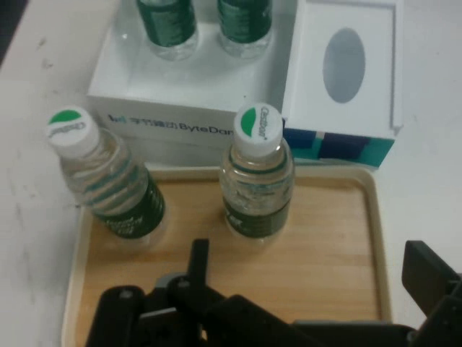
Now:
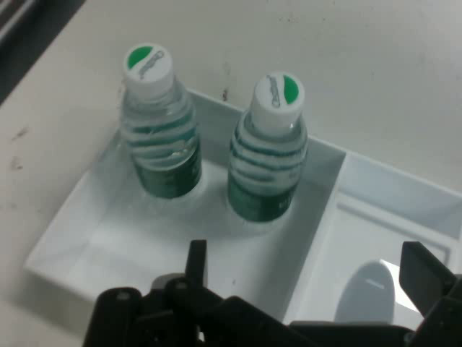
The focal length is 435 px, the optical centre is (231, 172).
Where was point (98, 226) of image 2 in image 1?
[126, 86]
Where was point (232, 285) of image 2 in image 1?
[240, 99]
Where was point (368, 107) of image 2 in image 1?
out of view
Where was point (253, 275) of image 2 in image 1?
[253, 89]
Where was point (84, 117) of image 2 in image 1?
[88, 19]
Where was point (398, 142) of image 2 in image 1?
out of view
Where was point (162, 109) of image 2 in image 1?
out of view
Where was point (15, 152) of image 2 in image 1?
[42, 57]
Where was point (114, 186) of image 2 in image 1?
[129, 52]
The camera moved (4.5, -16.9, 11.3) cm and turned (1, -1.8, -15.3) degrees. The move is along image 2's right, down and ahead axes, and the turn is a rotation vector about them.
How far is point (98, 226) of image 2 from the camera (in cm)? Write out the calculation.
In image 1: (126, 86)
Lens distortion: small
Corrected for the turn = (126, 86) rotated by (-1, 1.8, 15.3) degrees = (166, 72)
Disparity in y = 72 - 226 = -154 px
Pixels from centre = 72 - 172 = -100 px
Depth = (focal length * move down - pixels from centre * move ahead) / disparity = (435 * (-16.9) - (-100) * 11.3) / (-154) = (-7351.5 - (-1130)) / (-154) = -6221.5 / (-154) = 40.4 cm
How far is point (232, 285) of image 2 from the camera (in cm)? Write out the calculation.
In image 1: (240, 99)
Lens distortion: small
Corrected for the turn = (240, 99) rotated by (-1, 1.8, 15.3) degrees = (271, 113)
Disparity in y = 113 - 285 = -172 px
Pixels from centre = 113 - 172 = -59 px
Depth = (focal length * move down - pixels from centre * move ahead) / disparity = (435 * (-16.9) - (-59) * 11.3) / (-172) = (-7351.5 - (-666.7)) / (-172) = -6684.8 / (-172) = 38.9 cm
